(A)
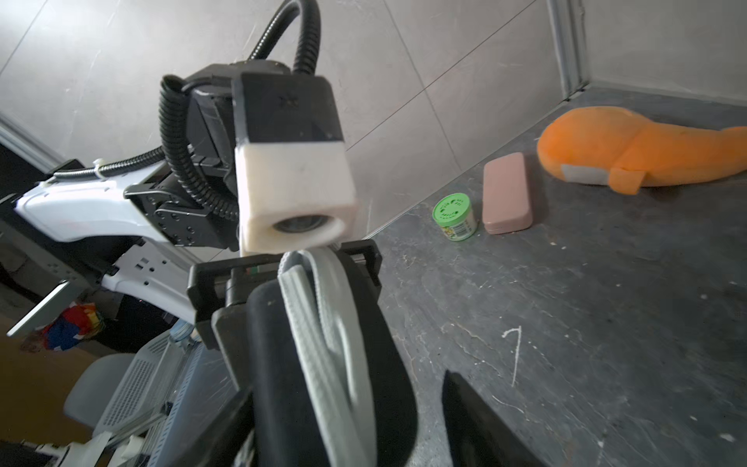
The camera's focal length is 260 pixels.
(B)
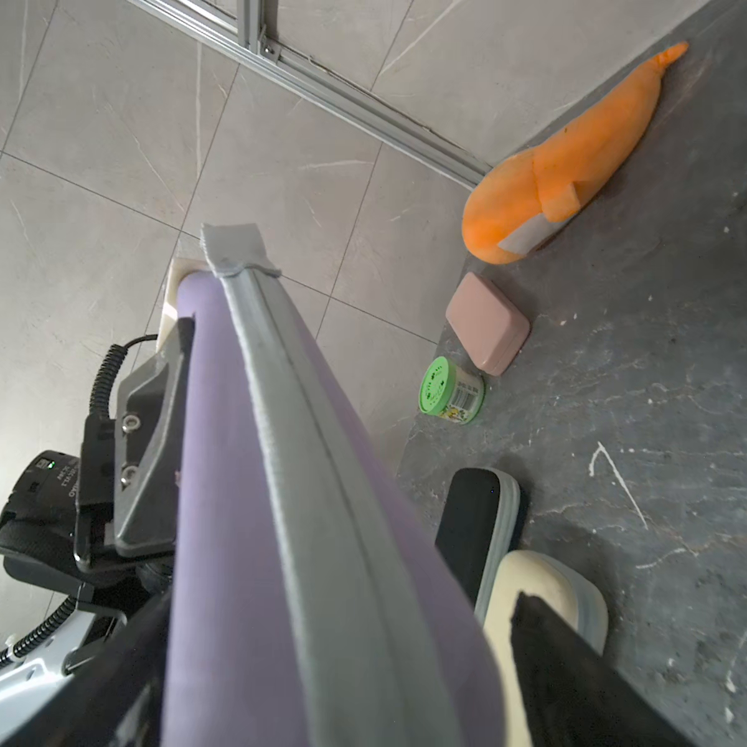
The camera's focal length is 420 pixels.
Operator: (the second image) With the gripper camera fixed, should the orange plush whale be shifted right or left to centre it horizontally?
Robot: left
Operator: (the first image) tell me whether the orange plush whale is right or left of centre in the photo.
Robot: right
